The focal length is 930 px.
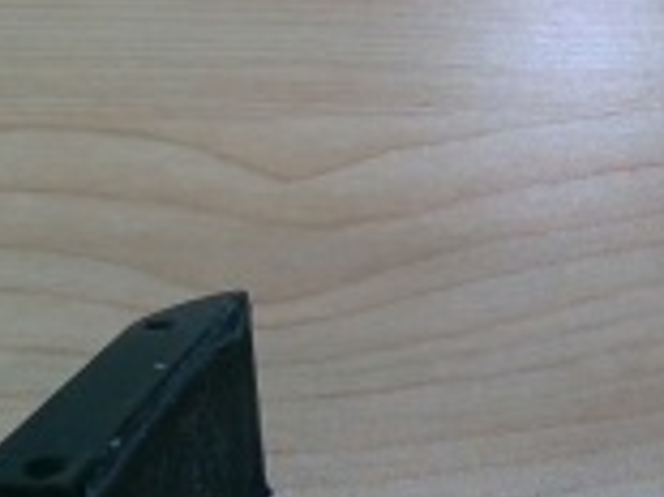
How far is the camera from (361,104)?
0.550ft

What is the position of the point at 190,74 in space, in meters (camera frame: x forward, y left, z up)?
(0.174, 0.024, 0.030)

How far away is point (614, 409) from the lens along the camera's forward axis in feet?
0.409

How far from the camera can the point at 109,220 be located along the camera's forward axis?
0.153 m

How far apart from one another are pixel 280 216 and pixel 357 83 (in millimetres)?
34

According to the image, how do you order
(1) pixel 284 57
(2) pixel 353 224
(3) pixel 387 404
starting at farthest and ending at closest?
(1) pixel 284 57
(2) pixel 353 224
(3) pixel 387 404

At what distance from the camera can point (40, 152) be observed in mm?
163

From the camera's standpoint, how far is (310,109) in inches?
6.59

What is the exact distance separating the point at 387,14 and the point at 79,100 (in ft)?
0.190

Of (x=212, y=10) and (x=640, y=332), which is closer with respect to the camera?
(x=640, y=332)

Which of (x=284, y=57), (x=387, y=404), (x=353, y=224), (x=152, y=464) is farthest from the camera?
(x=284, y=57)

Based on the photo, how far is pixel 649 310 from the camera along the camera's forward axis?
135 mm

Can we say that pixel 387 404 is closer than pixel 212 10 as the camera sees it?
Yes

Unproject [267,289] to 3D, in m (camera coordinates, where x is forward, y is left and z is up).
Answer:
(0.142, 0.009, -0.006)

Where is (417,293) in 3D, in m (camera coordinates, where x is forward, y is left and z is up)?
(0.140, -0.013, -0.007)

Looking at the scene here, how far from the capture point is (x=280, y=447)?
125 millimetres

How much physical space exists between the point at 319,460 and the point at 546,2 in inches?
4.28

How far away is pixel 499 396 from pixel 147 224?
0.199 ft

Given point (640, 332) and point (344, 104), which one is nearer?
point (640, 332)

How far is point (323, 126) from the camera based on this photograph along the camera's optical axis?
0.165 m

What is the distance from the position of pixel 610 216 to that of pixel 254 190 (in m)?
0.058

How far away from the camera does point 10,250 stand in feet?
0.491

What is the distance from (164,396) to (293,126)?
9.1cm
